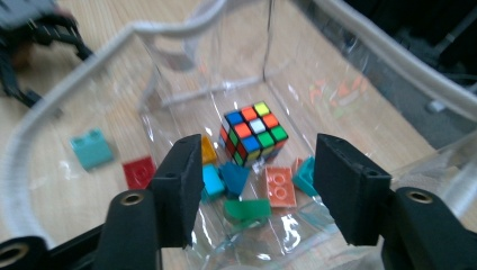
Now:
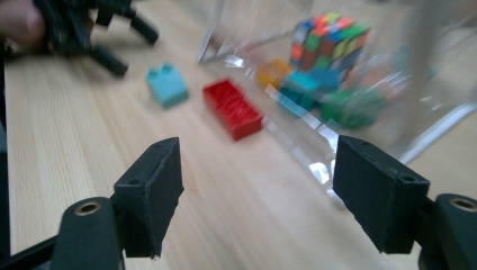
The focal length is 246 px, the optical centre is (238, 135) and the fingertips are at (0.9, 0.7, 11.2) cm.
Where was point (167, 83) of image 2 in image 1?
[91, 150]
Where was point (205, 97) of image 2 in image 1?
[125, 171]
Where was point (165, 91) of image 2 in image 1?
[89, 157]
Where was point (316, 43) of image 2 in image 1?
[236, 141]
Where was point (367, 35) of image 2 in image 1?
[283, 143]
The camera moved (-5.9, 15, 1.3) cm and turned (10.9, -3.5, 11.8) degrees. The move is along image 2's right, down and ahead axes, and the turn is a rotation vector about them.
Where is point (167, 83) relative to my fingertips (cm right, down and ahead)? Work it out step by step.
In image 1: (91, 150)
Lens distortion: small
Without the rotation = (91, 150) rotated by (-10.9, 3.5, -11.8) degrees = (116, 225)
Parallax in y = 225 - 83 = 142 px
Pixels from centre = 225 - 135 = 90 px
Depth = (focal length * move down - pixels from centre * move ahead) / parallax = (246 * 15 - 90 * 1.3) / 142 = (3690 - 117) / 142 = 3573 / 142 = 25.2 cm
Right of the camera = (x - centre x) * depth / focal length = (167 - 238) * 25.2 / 246 = -7.3 cm
Down from the camera = (y - centre y) * depth / focal length = (83 - 135) * 25.2 / 246 = -5.3 cm
Offset = (right, down, depth) - fingertips = (-7.3, -5.3, 25.2) - (0.9, 0.7, 11.2) = (-8.2, -6.0, 14.0) cm
Would closing now pinch that exact spot? no
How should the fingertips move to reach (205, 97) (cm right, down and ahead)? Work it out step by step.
In image 1: (125, 171)
Lens distortion: small
Without the rotation = (125, 171) rotated by (-10.9, 3.5, -11.8) degrees = (152, 241)
Parallax in y = 241 - 97 = 144 px
Pixels from centre = 241 - 135 = 106 px
Depth = (focal length * move down - pixels from centre * move ahead) / parallax = (246 * 15 - 106 * 1.3) / 144 = (3690 - 137.8) / 144 = 3552.2 / 144 = 24.7 cm
Right of the camera = (x - centre x) * depth / focal length = (205 - 238) * 24.7 / 246 = -3.3 cm
Down from the camera = (y - centre y) * depth / focal length = (97 - 135) * 24.7 / 246 = -3.8 cm
Offset = (right, down, depth) - fingertips = (-3.3, -3.8, 24.7) - (0.9, 0.7, 11.2) = (-4.2, -4.5, 13.5) cm
Would closing now pinch that exact spot? no
